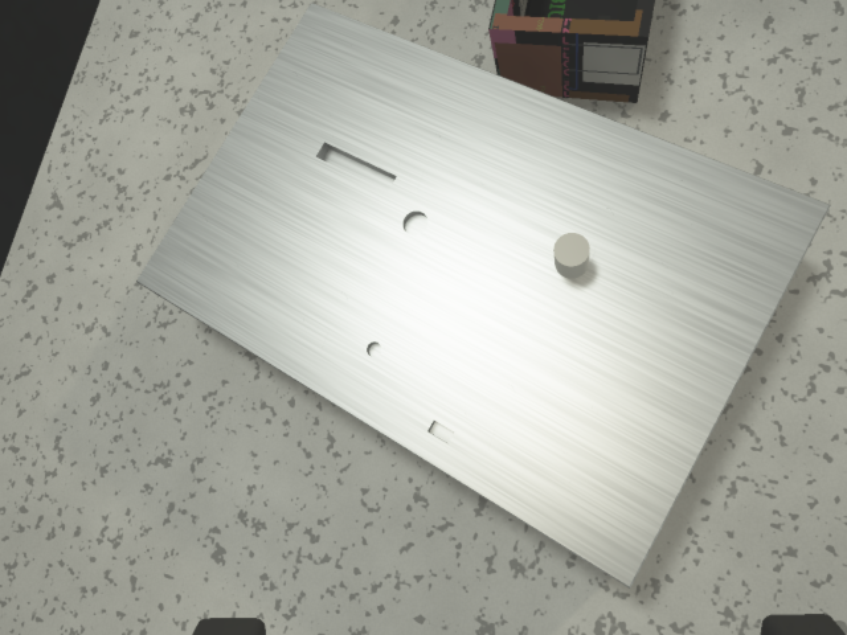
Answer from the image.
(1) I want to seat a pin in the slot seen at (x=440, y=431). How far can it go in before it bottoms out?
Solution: 0.3 cm
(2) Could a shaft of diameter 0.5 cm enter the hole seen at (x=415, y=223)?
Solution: yes
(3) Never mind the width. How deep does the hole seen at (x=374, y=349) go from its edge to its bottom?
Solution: 0.3 cm
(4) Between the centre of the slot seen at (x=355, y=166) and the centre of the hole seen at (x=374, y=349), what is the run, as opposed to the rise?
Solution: 6.7 cm
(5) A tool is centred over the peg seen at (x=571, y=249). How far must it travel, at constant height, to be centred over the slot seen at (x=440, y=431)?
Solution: 6.8 cm
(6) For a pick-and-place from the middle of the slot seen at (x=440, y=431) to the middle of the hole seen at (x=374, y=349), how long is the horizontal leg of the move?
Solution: 3.5 cm
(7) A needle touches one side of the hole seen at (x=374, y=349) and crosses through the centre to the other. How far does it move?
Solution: 0.5 cm
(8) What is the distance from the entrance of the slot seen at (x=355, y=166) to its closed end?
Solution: 0.5 cm
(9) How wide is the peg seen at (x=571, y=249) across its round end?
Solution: 1.1 cm
